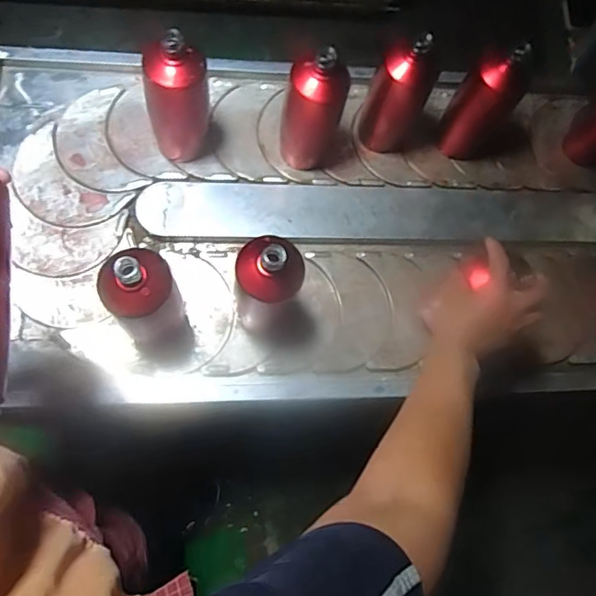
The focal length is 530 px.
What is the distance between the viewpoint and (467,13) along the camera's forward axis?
5.530 ft

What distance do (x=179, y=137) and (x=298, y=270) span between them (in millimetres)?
325

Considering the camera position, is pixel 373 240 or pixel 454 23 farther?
pixel 454 23

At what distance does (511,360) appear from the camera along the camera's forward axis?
776 mm

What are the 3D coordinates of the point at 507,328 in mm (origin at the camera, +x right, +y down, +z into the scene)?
(215, 32, 549)

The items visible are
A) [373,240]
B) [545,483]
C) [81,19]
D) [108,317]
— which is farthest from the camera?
[81,19]

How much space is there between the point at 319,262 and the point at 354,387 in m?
0.192

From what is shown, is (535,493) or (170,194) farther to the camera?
(535,493)

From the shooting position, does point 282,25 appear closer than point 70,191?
No

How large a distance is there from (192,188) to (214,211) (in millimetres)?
49

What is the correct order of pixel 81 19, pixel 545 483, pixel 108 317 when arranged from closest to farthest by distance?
pixel 108 317 → pixel 545 483 → pixel 81 19

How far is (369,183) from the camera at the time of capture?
83.5 cm

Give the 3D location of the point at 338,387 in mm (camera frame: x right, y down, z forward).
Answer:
(56, 123, 732)

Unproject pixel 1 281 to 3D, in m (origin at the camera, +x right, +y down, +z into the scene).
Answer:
(-0.229, -0.012, 0.411)

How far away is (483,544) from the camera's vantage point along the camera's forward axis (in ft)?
4.818

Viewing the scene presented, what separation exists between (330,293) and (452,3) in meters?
1.338

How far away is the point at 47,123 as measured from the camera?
79.4 centimetres

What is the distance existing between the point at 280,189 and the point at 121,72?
31.7 cm

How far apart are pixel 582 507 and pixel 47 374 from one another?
1332 millimetres

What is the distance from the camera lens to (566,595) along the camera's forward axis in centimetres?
126.0

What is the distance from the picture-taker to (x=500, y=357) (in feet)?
2.559

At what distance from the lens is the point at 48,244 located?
74.7 cm

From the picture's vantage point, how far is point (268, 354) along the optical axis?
0.739 metres
